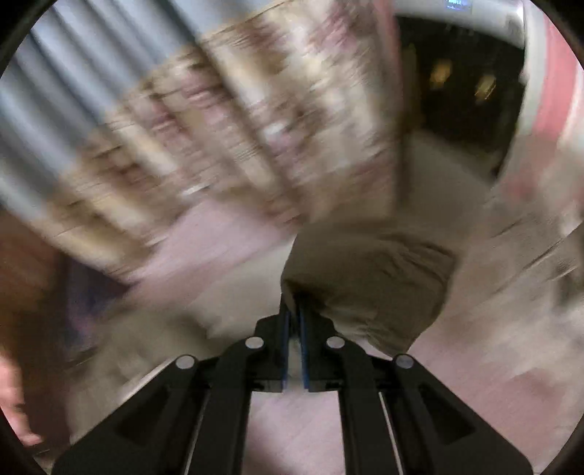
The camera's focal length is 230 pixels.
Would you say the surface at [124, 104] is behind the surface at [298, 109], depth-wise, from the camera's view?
Nope
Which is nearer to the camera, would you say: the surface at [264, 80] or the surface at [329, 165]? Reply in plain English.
The surface at [264, 80], it seems.
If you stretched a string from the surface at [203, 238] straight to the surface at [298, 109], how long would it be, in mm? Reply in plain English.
Roughly 360 millimetres.
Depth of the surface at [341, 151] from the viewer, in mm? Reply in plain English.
I'd estimate 544 millimetres.
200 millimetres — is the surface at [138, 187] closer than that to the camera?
Nope
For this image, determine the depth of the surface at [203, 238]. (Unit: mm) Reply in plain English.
Roughly 322 millimetres.
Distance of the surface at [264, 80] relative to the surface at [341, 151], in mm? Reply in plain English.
The distance is about 286 millimetres.
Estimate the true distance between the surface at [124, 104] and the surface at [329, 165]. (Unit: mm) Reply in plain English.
Around 499 millimetres, point to point.
